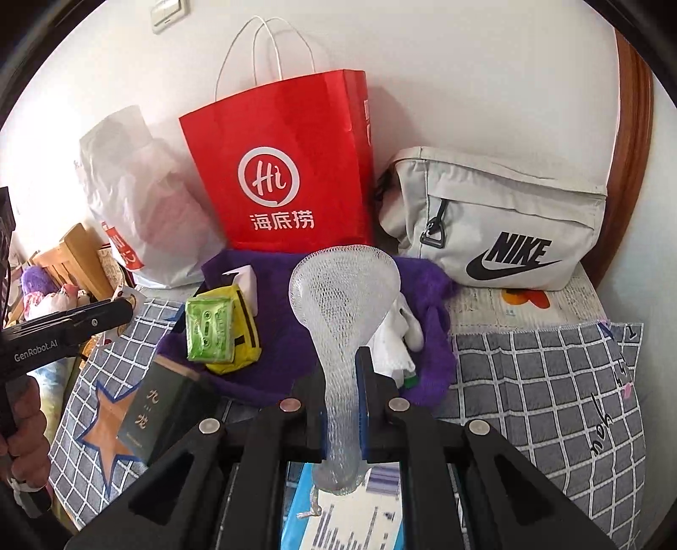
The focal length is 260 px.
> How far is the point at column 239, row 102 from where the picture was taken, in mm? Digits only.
224
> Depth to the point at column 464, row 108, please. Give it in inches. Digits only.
11.2
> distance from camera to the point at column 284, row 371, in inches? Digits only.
10.9
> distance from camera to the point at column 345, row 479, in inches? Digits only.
3.5
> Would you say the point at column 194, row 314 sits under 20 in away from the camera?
Yes.
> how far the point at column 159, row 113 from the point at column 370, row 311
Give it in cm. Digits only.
53.2
